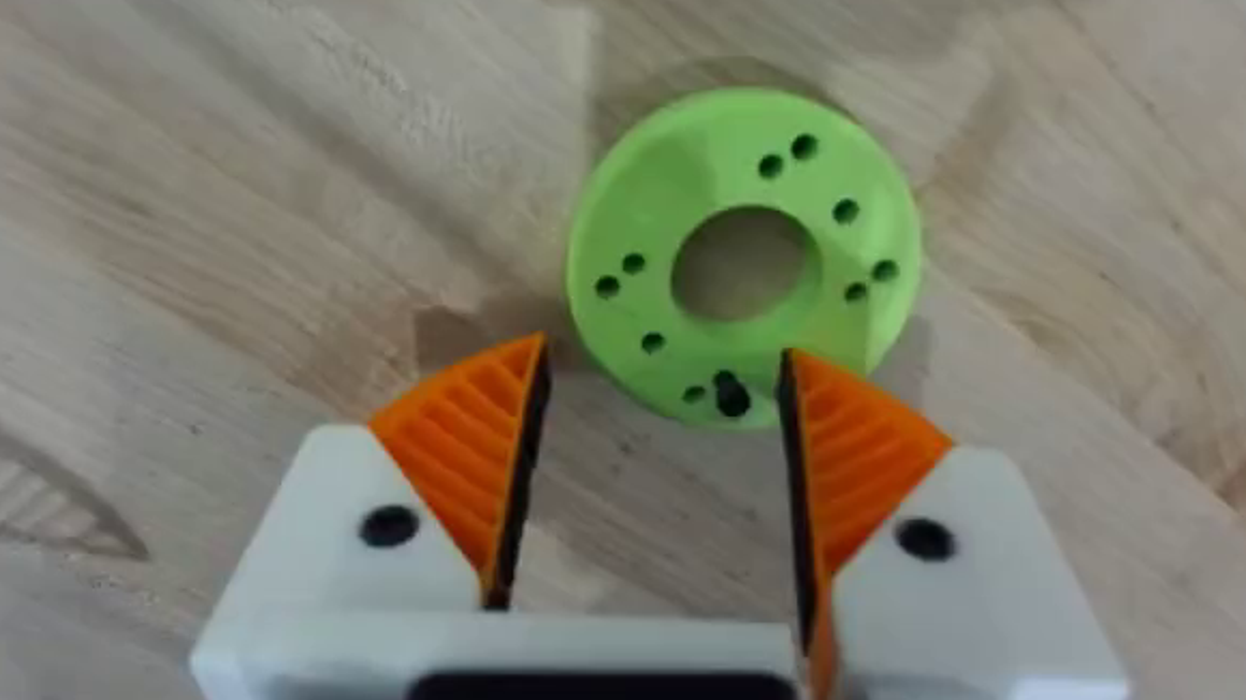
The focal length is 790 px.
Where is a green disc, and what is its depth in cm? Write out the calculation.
Location: (737, 147)
Edge pixels: (584, 337), (896, 170)
Apparent size = sqrt((896 - 584)^2 + (337 - 170)^2) = 354 px
Physical size: about 8.9 cm
Distance = focal length * physical size / apparent size = 790 * 8.9 / 354 = 19.9 cm
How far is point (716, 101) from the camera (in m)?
0.197
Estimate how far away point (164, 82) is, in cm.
18.9
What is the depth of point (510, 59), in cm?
19.1
